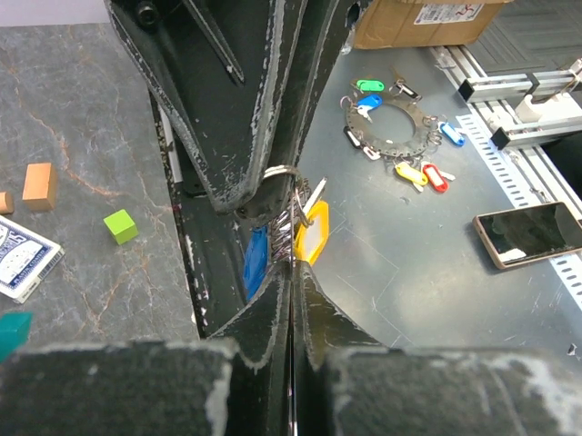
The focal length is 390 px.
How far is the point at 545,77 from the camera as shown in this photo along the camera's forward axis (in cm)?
71.0

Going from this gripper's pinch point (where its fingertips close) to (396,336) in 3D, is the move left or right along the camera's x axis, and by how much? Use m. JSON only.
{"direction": "right", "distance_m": 0.119}

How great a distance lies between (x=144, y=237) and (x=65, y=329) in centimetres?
12.2

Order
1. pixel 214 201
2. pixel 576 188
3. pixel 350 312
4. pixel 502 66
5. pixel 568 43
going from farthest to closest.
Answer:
1. pixel 568 43
2. pixel 502 66
3. pixel 576 188
4. pixel 350 312
5. pixel 214 201

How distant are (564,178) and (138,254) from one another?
65.0cm

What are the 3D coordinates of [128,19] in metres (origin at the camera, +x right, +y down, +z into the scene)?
(-0.050, -0.062, 0.122)

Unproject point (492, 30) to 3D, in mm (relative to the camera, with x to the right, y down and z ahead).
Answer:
(1233, -1151, 2371)

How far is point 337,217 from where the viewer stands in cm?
51.0

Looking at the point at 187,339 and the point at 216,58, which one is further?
the point at 187,339

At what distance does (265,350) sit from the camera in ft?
0.226

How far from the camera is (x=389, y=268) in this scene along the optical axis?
48.4cm

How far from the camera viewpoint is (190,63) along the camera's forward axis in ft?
0.394

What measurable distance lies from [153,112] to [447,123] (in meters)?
0.456

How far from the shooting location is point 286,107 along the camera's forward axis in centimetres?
12.1

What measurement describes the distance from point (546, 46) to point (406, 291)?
262.8 cm

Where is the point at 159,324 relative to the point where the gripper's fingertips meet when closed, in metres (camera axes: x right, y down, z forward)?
(-0.137, 0.092, 0.259)

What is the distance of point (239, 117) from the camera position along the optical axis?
0.109 metres

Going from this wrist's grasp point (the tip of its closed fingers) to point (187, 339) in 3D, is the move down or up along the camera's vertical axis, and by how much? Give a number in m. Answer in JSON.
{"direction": "down", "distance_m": 0.106}

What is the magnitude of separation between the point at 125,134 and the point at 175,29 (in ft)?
1.459

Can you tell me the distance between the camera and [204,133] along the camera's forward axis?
114mm

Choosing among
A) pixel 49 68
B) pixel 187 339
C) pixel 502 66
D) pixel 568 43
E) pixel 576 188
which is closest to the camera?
pixel 187 339

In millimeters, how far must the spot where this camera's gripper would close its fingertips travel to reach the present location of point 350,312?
318

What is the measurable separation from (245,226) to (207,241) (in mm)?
49

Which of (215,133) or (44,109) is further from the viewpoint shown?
(44,109)

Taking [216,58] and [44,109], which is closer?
[216,58]

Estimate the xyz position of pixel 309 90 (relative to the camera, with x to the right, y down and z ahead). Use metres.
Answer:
(0.006, -0.039, 0.121)

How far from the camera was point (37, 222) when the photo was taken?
445mm
